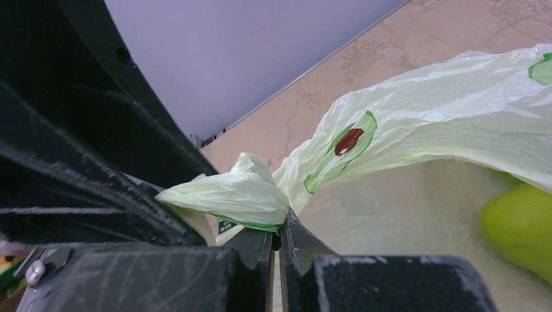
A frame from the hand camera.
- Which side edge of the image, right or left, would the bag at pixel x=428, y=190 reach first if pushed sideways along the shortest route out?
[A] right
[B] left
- A
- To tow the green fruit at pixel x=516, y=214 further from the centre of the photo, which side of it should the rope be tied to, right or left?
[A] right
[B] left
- A
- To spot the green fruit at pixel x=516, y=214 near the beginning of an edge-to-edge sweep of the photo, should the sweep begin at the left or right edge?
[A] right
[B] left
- A
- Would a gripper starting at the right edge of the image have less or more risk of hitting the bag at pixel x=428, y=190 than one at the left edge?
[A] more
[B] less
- A
